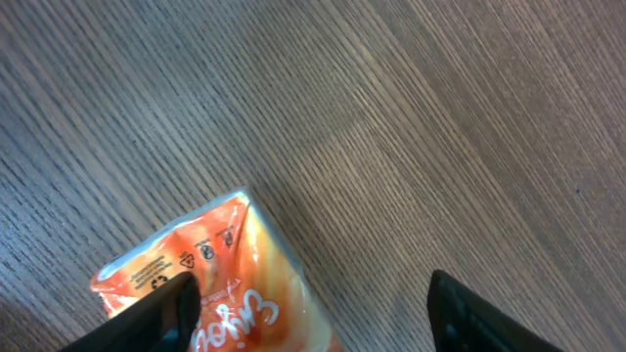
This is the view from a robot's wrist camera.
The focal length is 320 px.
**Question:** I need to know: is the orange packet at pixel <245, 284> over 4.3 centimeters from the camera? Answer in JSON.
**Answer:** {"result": true}

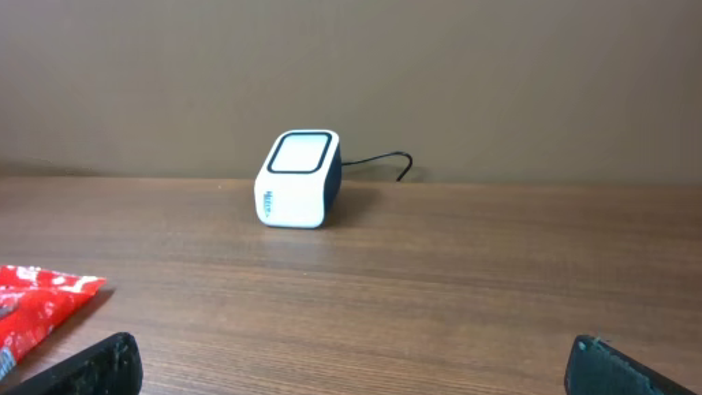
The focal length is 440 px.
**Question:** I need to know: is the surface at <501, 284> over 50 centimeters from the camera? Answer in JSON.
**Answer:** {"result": false}

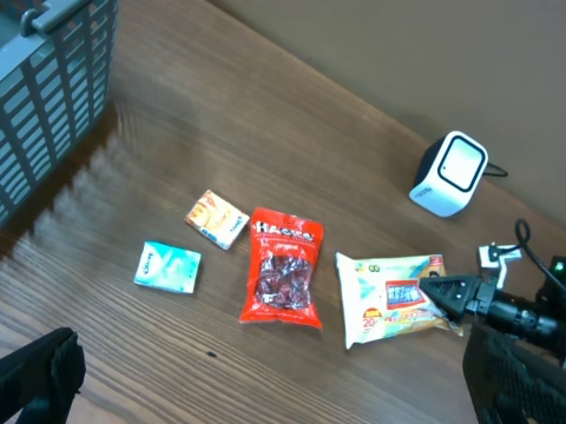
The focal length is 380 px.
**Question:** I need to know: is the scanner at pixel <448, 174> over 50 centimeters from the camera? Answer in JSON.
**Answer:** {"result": true}

